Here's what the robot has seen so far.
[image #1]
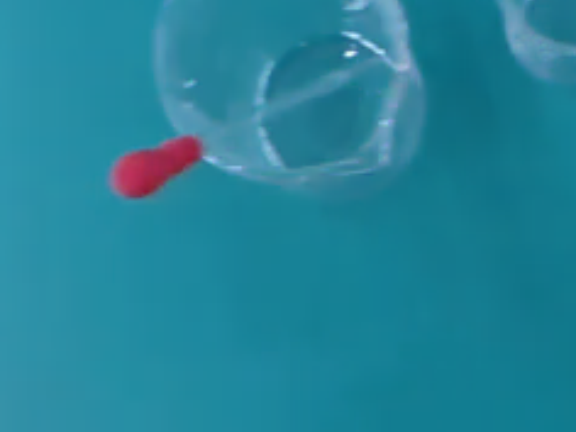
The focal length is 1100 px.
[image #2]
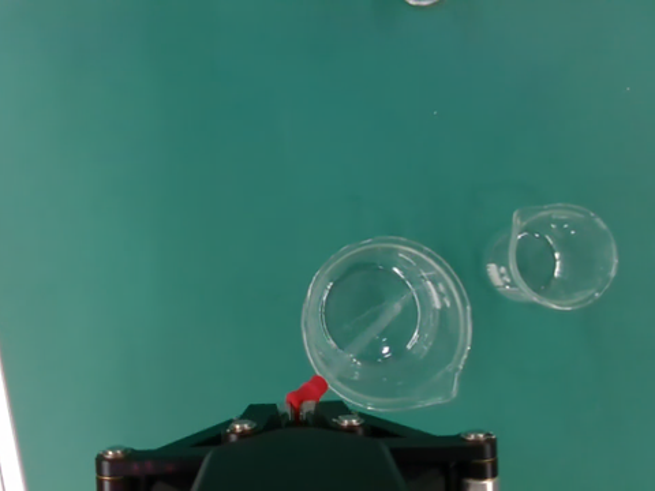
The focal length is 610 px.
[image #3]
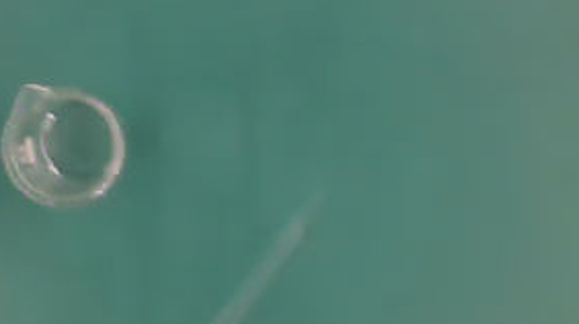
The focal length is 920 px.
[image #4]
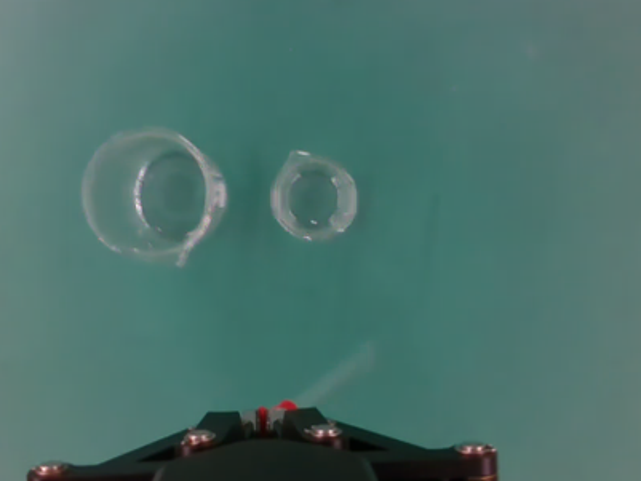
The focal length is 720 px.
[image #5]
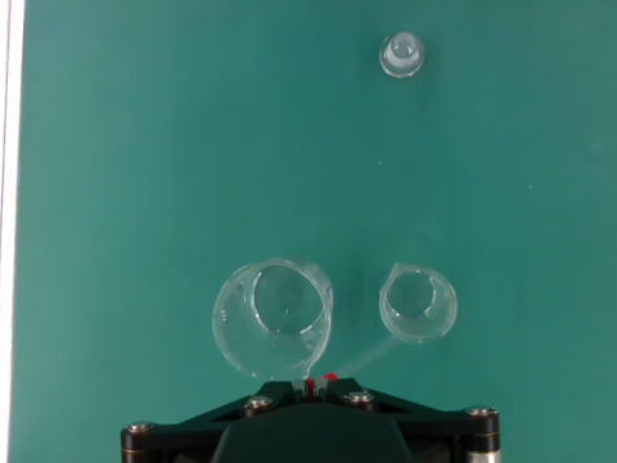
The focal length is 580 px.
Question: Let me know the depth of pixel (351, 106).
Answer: around 20.4 in

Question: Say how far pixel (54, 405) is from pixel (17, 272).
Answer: around 5.2 in

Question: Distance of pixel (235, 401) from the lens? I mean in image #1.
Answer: around 19.2 in

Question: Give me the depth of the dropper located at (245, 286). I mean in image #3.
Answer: around 21.4 in

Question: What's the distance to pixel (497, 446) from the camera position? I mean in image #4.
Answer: around 23.1 in

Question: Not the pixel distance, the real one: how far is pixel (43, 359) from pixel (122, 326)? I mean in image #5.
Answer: around 3.3 in

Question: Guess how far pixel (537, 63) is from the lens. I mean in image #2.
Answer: around 17.1 in

